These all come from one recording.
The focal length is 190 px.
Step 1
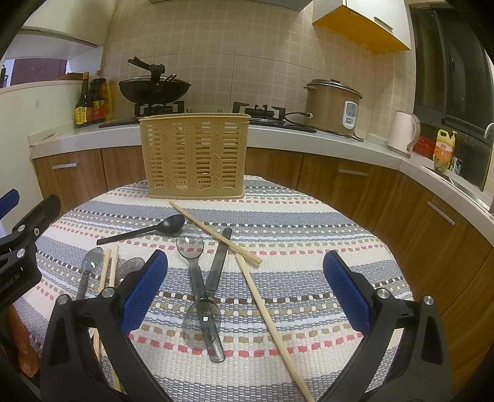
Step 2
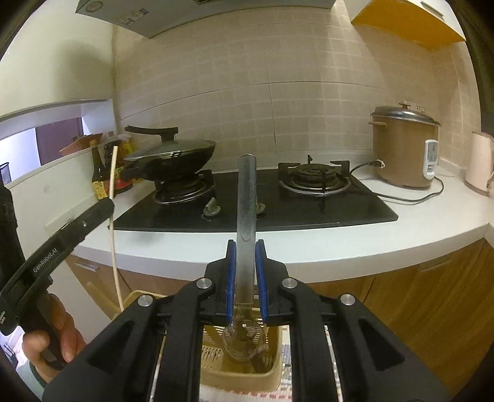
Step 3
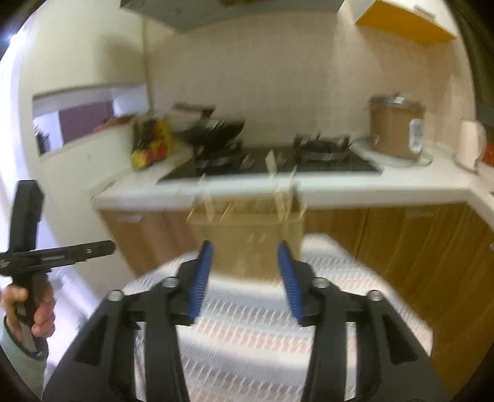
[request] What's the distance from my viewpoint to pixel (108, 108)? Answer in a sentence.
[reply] Along the camera's viewing axis, pixel (108, 108) is 101.7 centimeters out.
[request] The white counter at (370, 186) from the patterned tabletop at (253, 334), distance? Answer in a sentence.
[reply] A string stretched from the white counter at (370, 186) to the patterned tabletop at (253, 334) would measure 40.9 centimeters.
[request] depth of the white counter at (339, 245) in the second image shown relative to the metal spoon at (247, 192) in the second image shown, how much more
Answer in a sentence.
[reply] The white counter at (339, 245) in the second image shown sits deeper in the scene than the metal spoon at (247, 192) in the second image shown, by 16.6 centimeters.
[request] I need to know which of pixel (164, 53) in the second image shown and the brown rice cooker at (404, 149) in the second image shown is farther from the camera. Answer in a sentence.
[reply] Checking pixel (164, 53) in the second image shown against the brown rice cooker at (404, 149) in the second image shown, the farther from the camera turns out to be pixel (164, 53) in the second image shown.
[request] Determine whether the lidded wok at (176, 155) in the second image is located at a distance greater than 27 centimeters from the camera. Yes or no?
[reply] Yes
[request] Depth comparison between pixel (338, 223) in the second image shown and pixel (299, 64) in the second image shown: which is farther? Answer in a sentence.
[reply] Of the pair pixel (338, 223) in the second image shown and pixel (299, 64) in the second image shown, the one farther out is pixel (299, 64) in the second image shown.
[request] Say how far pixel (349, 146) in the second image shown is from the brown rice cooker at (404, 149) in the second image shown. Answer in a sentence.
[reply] In the real scene, pixel (349, 146) in the second image shown and the brown rice cooker at (404, 149) in the second image shown are separated by 34.1 centimeters, point to point.
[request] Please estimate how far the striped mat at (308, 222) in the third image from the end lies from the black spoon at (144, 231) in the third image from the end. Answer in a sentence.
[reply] The actual distance between the striped mat at (308, 222) in the third image from the end and the black spoon at (144, 231) in the third image from the end is close to 24.0 centimeters.
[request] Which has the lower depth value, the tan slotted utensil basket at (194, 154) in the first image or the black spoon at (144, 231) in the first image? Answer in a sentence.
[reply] The nearer to the camera, of the tan slotted utensil basket at (194, 154) in the first image and the black spoon at (144, 231) in the first image, is the black spoon.
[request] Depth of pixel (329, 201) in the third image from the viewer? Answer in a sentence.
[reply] The camera sees pixel (329, 201) in the third image at a depth of 42.1 centimeters.
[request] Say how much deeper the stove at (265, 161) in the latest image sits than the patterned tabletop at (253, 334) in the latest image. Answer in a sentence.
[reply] How much farther the stove at (265, 161) in the latest image is than the patterned tabletop at (253, 334) in the latest image from the camera: 39.2 centimeters.
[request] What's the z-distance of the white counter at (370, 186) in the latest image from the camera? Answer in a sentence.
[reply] The camera is separated from the white counter at (370, 186) in the latest image by 39.0 centimeters.
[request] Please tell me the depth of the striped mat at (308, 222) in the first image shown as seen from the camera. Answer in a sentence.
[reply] The distance between the lens and the striped mat at (308, 222) in the first image shown is 28.4 centimeters.
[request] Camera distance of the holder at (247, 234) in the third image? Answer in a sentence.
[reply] The holder at (247, 234) in the third image has a depth from the camera of 28.9 centimeters.
